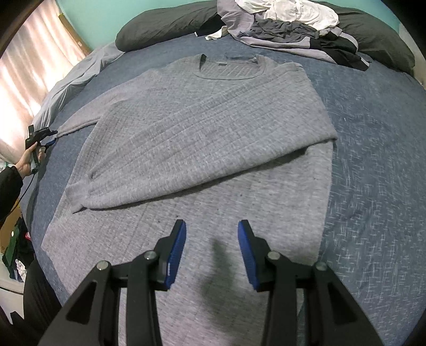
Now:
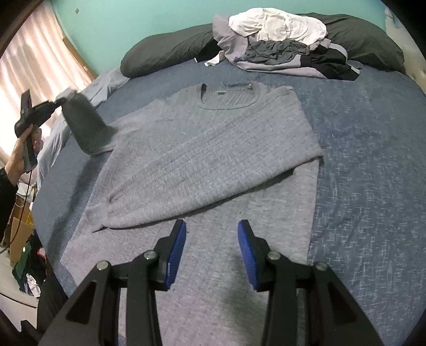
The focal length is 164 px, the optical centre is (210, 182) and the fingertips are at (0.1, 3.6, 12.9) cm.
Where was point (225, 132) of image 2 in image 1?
[225, 102]
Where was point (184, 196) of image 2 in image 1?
[174, 172]
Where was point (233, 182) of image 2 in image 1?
[234, 157]
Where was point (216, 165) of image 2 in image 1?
[214, 137]
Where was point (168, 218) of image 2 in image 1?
[154, 198]
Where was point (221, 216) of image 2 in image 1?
[218, 198]
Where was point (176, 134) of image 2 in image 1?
[169, 103]
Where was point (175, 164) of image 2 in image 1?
[165, 134]
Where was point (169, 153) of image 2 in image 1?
[159, 123]
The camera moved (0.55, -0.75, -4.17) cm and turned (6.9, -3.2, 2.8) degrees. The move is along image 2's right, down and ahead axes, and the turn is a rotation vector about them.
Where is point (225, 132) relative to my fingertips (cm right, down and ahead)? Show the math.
Same point in image 1: (225, 102)
Lens distortion: small
Corrected for the turn = (225, 102) rotated by (-6.9, 3.2, -2.8) degrees = (230, 124)
Disparity in y = 124 − 132 = -8 px, too small to triangulate
Depth ≈ 29.6 cm
Right of the camera ≈ 2.7 cm
Down from the camera ≈ -9.5 cm
From the fingertips = (right, down, depth) − fingertips = (2.7, -9.5, 29.6) − (0.1, 3.6, 12.9) = (2.6, -13.1, 16.7) cm
Between the fingers? no
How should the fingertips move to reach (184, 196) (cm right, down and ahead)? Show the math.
Same point in image 1: (174, 172)
Lens distortion: small
Corrected for the turn = (174, 172) rotated by (-6.9, 3.2, -2.8) degrees = (184, 193)
Disparity in y = 193 − 196 = -3 px, too small to triangulate
Depth ≈ 24.8 cm
Right of the camera = (x − centre x) × depth / focal length = (184 − 210) × 24.8 / 164 = -3.9 cm
Down from the camera = (y − centre y) × depth / focal length = (196 − 182) × 24.8 / 164 = 2.1 cm
From the fingertips = (right, down, depth) − fingertips = (-3.9, 2.1, 24.8) − (0.1, 3.6, 12.9) = (-4.0, -1.5, 11.9) cm
Between the fingers? no
